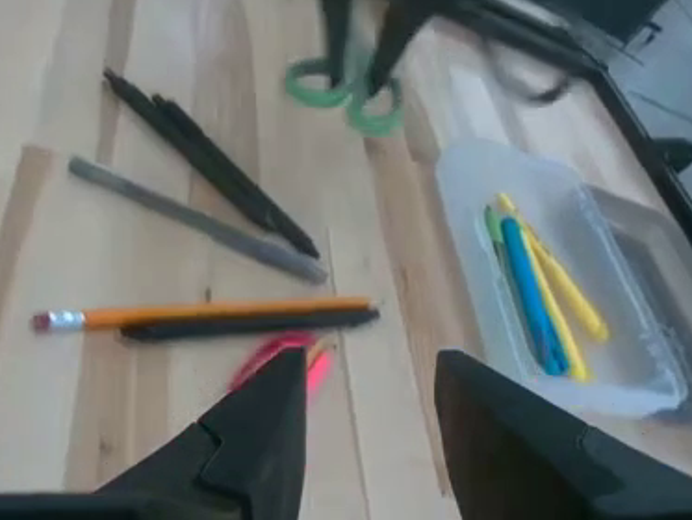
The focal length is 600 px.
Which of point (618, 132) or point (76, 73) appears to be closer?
point (76, 73)

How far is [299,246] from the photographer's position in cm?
35.3

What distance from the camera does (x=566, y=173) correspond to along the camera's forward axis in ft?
1.655

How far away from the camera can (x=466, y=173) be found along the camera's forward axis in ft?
1.535

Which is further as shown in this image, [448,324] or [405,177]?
[405,177]

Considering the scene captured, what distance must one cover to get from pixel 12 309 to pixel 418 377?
0.682 feet

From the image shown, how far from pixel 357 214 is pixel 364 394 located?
0.439 feet

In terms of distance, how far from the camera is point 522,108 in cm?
64.3

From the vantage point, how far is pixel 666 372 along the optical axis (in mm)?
401

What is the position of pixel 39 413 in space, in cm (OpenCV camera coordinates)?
(-12.0, 6.0, 22.8)

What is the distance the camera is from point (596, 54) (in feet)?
2.712

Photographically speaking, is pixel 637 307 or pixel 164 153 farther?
pixel 637 307

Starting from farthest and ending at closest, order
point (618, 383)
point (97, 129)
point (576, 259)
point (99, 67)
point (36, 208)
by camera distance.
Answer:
point (576, 259) → point (618, 383) → point (99, 67) → point (97, 129) → point (36, 208)

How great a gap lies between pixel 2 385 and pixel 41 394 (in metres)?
0.015

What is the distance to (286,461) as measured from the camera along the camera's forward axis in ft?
0.253

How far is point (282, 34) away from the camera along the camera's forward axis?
49.9cm

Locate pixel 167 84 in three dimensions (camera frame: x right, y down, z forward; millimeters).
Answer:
(-116, -114, 388)

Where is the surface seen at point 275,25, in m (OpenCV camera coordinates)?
(-0.059, -0.196, 0.502)

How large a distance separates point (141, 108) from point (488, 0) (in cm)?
55.1

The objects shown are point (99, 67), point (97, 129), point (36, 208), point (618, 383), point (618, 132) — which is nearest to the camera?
point (36, 208)

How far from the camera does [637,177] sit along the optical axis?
0.680 m

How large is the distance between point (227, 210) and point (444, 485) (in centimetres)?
18.8

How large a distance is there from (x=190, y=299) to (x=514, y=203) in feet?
0.984
